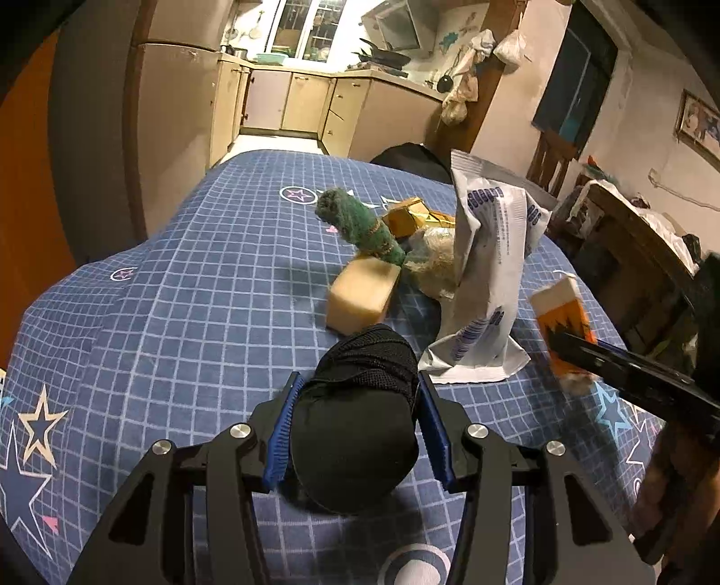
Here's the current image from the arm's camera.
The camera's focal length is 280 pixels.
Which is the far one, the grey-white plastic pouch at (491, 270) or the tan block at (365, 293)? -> tan block
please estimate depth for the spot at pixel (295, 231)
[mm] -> 221
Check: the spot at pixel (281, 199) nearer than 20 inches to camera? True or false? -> true
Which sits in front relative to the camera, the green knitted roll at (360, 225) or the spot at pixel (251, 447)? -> spot at pixel (251, 447)
